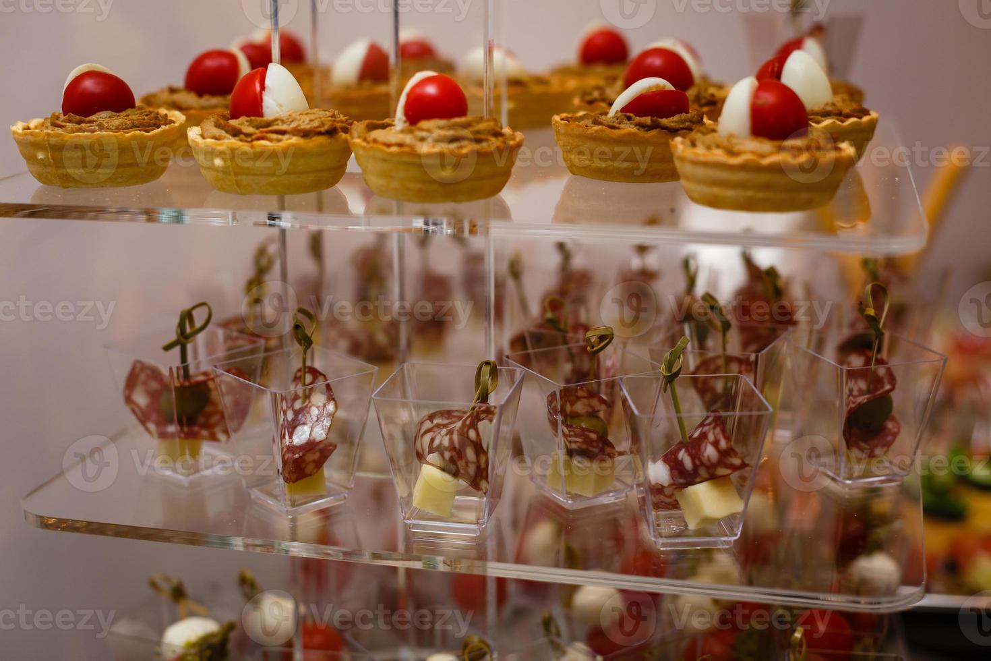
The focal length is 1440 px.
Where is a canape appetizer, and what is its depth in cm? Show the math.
Location: (696, 462)
Edge pixels: (678, 343), (706, 525)
Size in the image = sqrt((706 - 678)^2 + (525 - 343)^2) = 184 px
Real size: about 6.3 cm
Depth = focal length * real size / size in the image = 1440 * 6.3 / 184 = 49.3 cm
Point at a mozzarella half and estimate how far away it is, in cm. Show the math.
Location: (637, 91)
Edge pixels: (609, 108), (664, 79)
Size in the image = sqrt((664 - 609)^2 + (108 - 79)^2) = 62 px
Real size: about 2.2 cm
Depth = focal length * real size / size in the image = 1440 * 2.2 / 62 = 51.1 cm
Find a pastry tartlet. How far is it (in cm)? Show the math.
Location: (759, 156)
Edge pixels: (674, 154), (854, 156)
Size in the image = sqrt((854 - 674)^2 + (156 - 154)^2) = 180 px
Real size: about 5.7 cm
Depth = focal length * real size / size in the image = 1440 * 5.7 / 180 = 45.6 cm
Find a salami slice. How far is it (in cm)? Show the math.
Location: (305, 426)
Edge pixels: (298, 481), (313, 367)
Size in the image = sqrt((313 - 298)^2 + (481 - 367)^2) = 115 px
Real size: about 4.1 cm
Depth = focal length * real size / size in the image = 1440 * 4.1 / 115 = 51.3 cm
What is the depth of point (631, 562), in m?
0.483
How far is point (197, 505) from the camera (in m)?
0.524
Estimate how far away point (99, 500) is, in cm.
52.8
